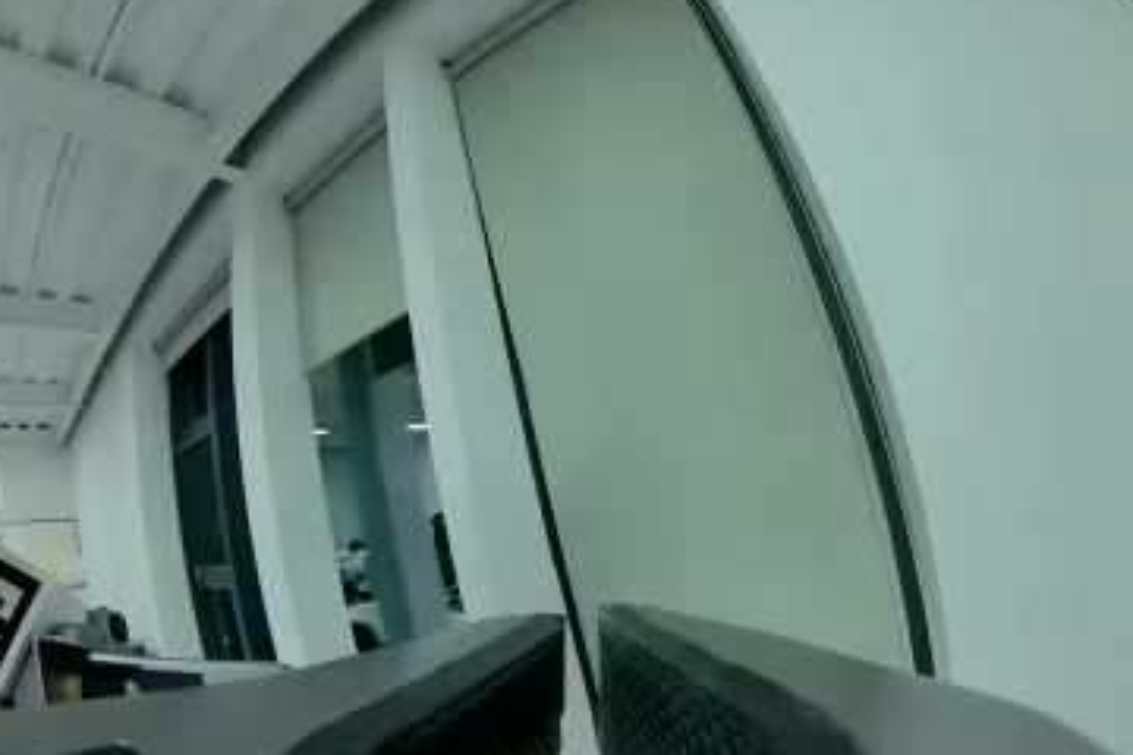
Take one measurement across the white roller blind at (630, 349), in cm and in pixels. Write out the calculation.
Actual span ~ 69.4 cm
Edges: (522, 377), (815, 303)
Span in the image = sqrt((815 - 522)**2 + (377 - 303)**2) = 302 px
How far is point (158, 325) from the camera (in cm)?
237.3
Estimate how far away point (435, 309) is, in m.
1.017
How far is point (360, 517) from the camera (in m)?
1.691
